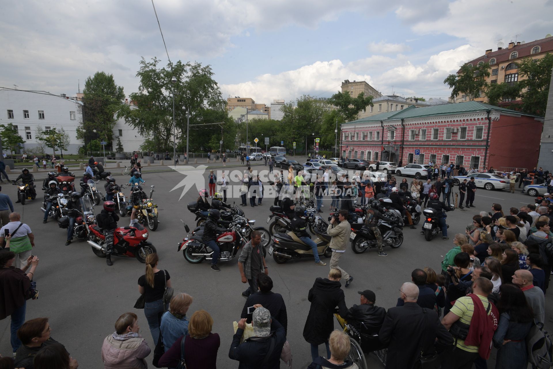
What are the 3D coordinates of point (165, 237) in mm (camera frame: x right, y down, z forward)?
(-3642, 1738, 9023)

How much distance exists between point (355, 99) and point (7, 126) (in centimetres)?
6048

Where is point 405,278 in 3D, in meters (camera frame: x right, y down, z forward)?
(3.05, 2.22, 6.50)

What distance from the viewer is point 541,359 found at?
3.12 metres

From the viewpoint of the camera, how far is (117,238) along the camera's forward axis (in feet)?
22.2

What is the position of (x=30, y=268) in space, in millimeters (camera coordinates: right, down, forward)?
(-3980, 1353, 4461)

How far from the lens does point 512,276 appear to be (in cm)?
389

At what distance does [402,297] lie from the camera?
3.15 m

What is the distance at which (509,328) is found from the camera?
3148mm

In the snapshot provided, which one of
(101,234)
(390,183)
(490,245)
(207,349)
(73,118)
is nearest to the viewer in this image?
(207,349)

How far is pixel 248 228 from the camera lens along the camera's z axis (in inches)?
305

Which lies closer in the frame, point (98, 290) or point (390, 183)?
point (98, 290)

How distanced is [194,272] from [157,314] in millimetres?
2796

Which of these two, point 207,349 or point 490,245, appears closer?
point 207,349

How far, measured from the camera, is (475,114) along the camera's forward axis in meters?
29.8

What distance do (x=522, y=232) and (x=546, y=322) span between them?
1.92m

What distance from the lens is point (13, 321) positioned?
12.8ft

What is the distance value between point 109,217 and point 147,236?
3.73 feet

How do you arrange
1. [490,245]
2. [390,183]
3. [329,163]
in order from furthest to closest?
1. [329,163]
2. [390,183]
3. [490,245]

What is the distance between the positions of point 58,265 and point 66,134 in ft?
179

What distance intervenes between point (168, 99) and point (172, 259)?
46102 millimetres

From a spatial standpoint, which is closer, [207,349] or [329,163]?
[207,349]

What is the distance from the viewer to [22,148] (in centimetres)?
4484
